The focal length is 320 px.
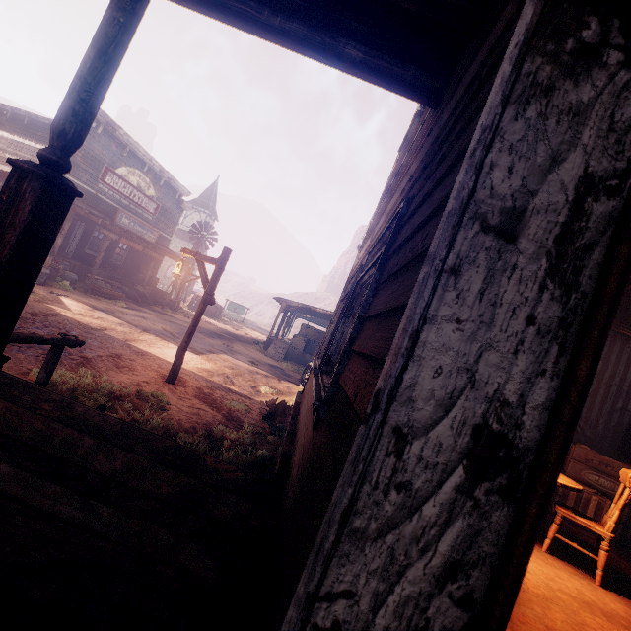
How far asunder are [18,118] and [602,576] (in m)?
25.6

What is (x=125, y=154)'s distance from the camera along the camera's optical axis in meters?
18.9

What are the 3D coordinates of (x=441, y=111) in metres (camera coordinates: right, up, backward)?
(0.96, 1.55, -2.40)

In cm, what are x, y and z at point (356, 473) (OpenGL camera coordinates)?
(7, -26, -52)

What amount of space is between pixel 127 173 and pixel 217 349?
13598 millimetres

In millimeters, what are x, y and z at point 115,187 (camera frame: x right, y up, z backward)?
(-12112, 7746, -19141)

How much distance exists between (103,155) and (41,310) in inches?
513

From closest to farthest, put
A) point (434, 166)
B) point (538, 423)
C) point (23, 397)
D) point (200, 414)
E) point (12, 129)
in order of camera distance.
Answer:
point (538, 423) → point (434, 166) → point (23, 397) → point (200, 414) → point (12, 129)

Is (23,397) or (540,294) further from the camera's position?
(23,397)

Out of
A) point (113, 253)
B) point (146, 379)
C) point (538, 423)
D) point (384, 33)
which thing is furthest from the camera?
point (113, 253)

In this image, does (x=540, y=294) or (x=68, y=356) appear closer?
(x=540, y=294)

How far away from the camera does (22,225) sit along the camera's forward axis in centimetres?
228

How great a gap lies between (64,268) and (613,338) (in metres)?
20.6

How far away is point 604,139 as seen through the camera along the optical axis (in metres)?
0.55

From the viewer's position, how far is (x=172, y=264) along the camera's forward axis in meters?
47.0

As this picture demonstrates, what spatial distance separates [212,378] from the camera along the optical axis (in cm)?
917

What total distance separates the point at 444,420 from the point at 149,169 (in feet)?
82.8

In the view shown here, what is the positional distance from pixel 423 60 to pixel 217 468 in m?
3.83

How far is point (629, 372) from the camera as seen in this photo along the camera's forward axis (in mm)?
6668

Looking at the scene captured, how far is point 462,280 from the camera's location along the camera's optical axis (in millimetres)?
536

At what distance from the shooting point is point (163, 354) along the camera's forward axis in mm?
9625

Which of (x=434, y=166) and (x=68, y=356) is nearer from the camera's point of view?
(x=434, y=166)

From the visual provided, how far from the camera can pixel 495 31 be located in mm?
1492
